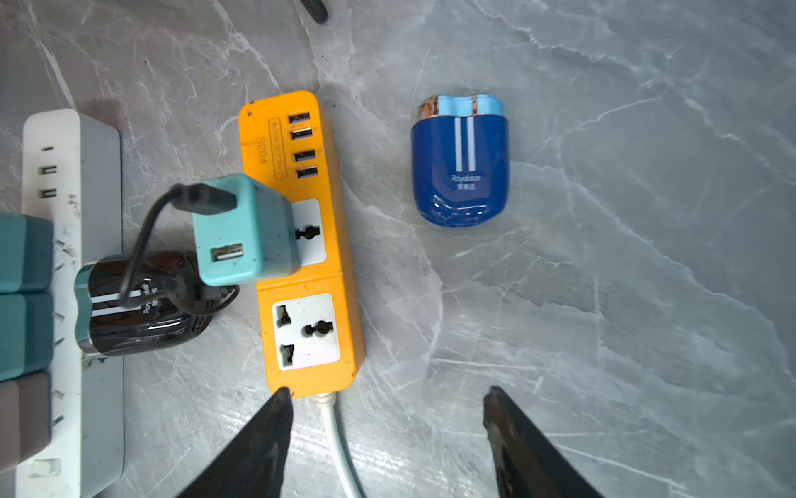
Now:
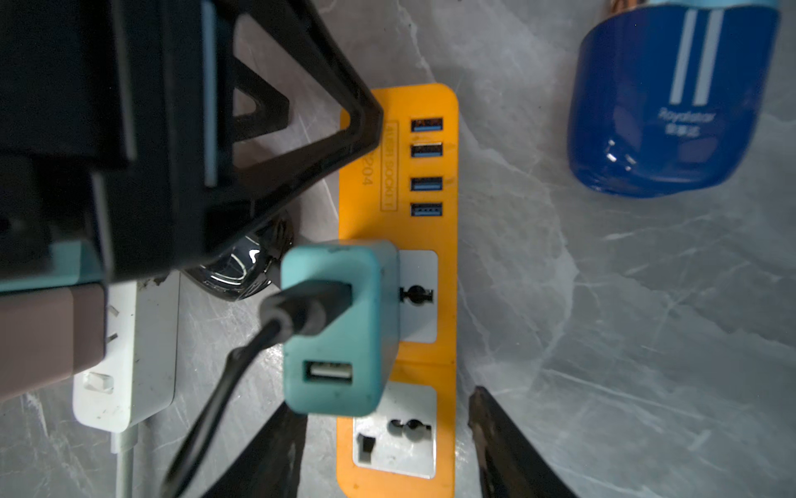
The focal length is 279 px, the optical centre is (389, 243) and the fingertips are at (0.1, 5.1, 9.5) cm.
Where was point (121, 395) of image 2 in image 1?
[69, 474]
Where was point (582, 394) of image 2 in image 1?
[460, 372]
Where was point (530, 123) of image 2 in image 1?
[394, 185]
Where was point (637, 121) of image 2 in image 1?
[444, 182]
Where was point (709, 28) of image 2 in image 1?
[468, 127]
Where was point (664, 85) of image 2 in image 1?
[452, 161]
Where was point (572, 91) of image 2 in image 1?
[411, 161]
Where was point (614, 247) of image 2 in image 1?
[461, 261]
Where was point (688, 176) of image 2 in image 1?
[484, 208]
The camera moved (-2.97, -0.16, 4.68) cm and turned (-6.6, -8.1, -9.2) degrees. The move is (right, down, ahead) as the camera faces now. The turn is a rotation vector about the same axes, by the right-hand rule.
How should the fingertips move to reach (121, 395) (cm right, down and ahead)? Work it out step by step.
Same point in image 1: (69, 474)
Lens distortion: small, but non-square pixels can throw off triangulation
Depth by eye ≈ 14.7 cm
Right of the camera ≈ -14.1 cm
Down from the camera ≈ 7.5 cm
From the fingertips = (right, down, depth) − fingertips = (-14.1, 7.5, 14.7) − (0.1, 5.1, 9.5) = (-14.2, 2.4, 5.2) cm
If I closed now, would that point be between the fingertips? no
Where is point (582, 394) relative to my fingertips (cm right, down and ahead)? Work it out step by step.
Same point in image 1: (460, 372)
Lens distortion: small
With the camera's turn undone = (460, 372) rotated by (6.6, 8.1, 9.2) degrees = (480, 352)
Parallax in x = 480 − 582 = -102 px
Pixels from centre = 480 − 389 = 91 px
Depth = (focal length × move right − pixels from centre × move ahead) ÷ parallax = (279 × (-2.97) − 91 × 4.68) ÷ (-102) = (-828.63 − 425.88) ÷ (-102) = -1254.51 ÷ (-102) = 12.3 cm
Right of the camera ≈ 8.5 cm
Down from the camera ≈ 6.2 cm
From the fingertips = (right, down, depth) − fingertips = (8.5, 6.2, 12.3) − (0.1, 5.1, 9.5) = (8.4, 1.1, 2.8) cm
If I closed now, would that point be between the fingertips? no
